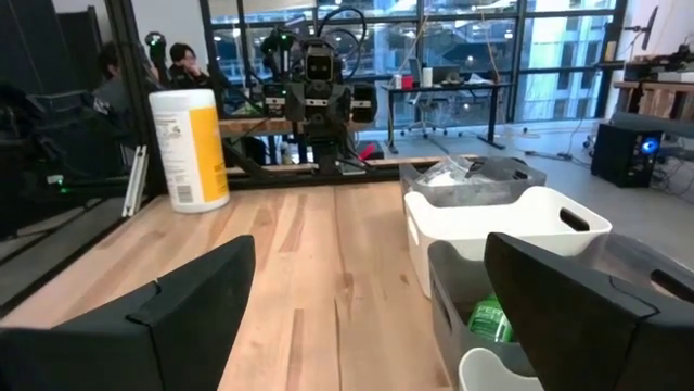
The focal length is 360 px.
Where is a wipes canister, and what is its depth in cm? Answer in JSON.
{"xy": [190, 147], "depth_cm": 61.1}
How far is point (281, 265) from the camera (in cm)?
46.6
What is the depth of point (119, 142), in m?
0.89
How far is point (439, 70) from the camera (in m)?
4.11
